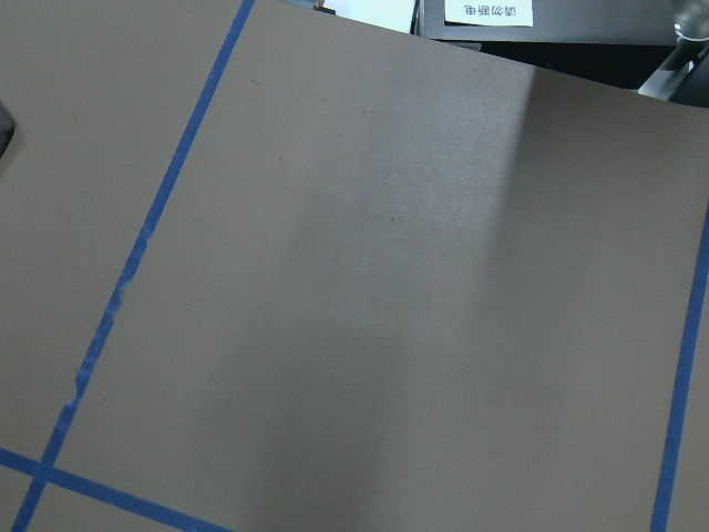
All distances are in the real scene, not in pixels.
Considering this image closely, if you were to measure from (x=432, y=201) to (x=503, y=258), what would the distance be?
0.068 metres

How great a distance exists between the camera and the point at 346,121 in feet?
1.341

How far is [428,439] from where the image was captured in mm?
350

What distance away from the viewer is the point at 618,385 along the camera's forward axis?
35.7 cm

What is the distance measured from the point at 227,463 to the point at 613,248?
31.6 centimetres

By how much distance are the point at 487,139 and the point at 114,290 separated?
1.007ft

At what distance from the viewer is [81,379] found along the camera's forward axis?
36.3 cm

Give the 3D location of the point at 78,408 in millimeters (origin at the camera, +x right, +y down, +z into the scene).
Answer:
(-195, 101, 358)

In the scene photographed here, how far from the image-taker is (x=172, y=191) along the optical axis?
1.301 ft

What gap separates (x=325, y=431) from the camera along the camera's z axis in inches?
13.88

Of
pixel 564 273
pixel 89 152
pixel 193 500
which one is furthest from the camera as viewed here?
pixel 89 152

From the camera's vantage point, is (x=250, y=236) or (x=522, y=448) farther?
(x=250, y=236)

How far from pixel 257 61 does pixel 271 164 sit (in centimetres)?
9.3

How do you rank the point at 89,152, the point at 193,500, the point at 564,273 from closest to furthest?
the point at 193,500
the point at 564,273
the point at 89,152

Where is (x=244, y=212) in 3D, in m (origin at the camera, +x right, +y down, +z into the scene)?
(-0.085, -0.040, 0.392)

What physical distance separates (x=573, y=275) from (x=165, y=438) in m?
0.312

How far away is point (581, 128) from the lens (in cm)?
40.4

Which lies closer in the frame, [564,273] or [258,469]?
[258,469]

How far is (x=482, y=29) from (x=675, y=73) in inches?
8.51

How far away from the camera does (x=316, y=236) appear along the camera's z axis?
0.386 metres

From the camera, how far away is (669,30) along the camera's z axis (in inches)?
18.27

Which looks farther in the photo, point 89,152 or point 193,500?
point 89,152

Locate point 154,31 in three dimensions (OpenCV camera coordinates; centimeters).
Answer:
(-17.0, -19.6, 43.2)
